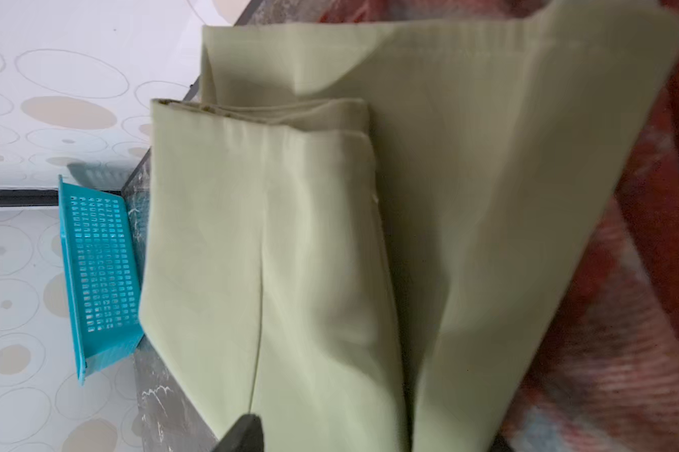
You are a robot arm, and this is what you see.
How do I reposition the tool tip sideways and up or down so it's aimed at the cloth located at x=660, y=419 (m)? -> right by 0.070 m; up by 0.016 m
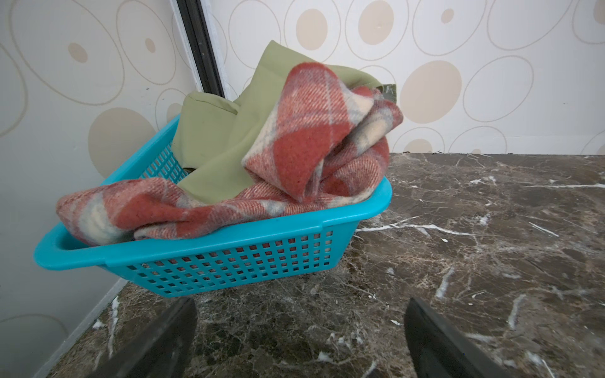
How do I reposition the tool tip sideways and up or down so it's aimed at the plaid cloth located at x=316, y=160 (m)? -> right by 0.011 m; up by 0.046 m
